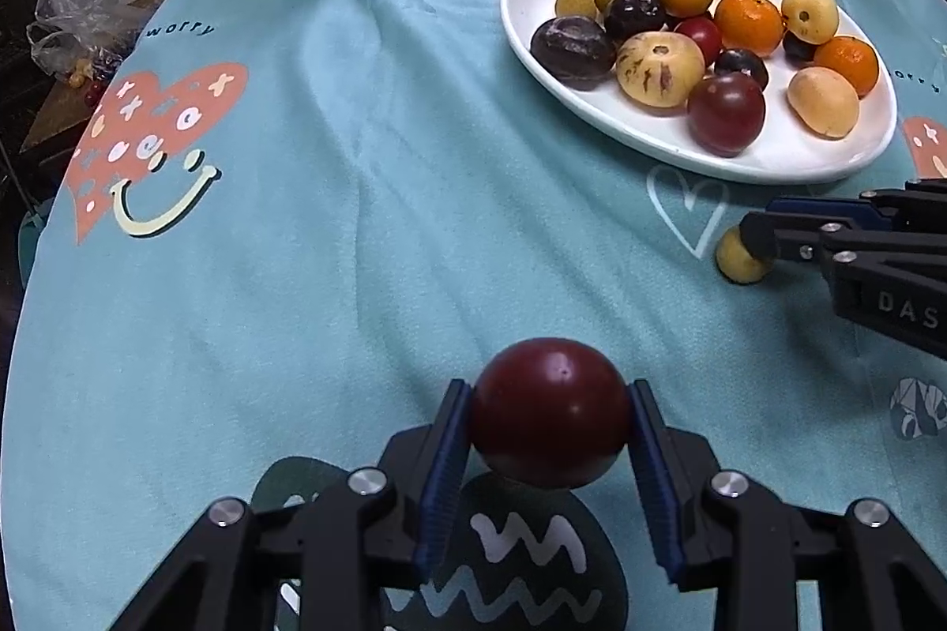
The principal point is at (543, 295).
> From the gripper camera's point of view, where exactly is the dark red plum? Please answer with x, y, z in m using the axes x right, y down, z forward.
(0.001, 0.031, 0.102)
